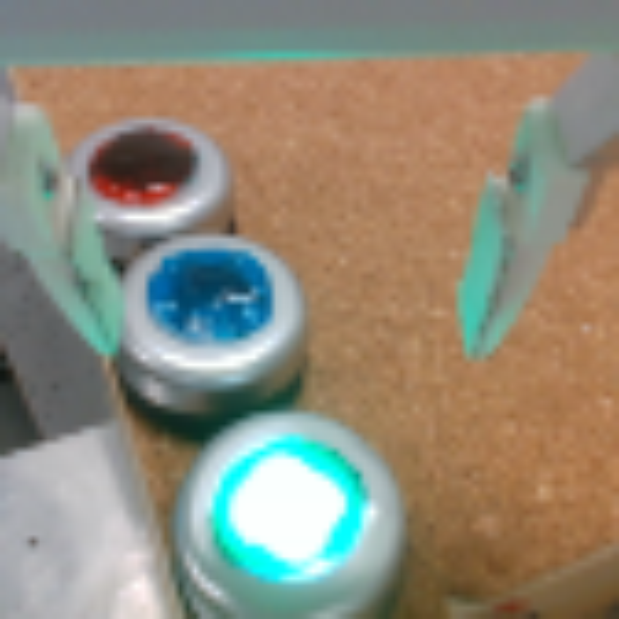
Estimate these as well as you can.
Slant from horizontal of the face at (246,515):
1 degree
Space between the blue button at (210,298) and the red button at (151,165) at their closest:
3.3 centimeters
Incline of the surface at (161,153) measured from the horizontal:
4 degrees
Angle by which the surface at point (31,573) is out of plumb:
88 degrees
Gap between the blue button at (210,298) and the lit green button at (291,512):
3.8 centimeters
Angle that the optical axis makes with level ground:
50 degrees
